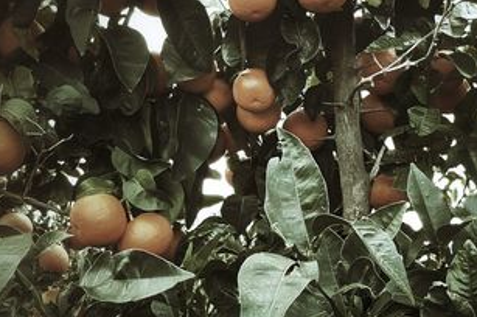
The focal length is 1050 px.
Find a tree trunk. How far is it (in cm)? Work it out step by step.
Position in the image: (347, 115)
Endpoints: (339, 13), (356, 218)
Size in the image = √((356 − 339)² + (218 − 13)²) = 206 px
Actual size ≈ 26.6 cm
Distance = focal length × actual size ÷ size in the image = 1050 × 26.6 ÷ 206 = 135.6 cm
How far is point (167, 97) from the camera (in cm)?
142.5
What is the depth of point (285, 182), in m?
1.10
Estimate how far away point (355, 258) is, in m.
1.10
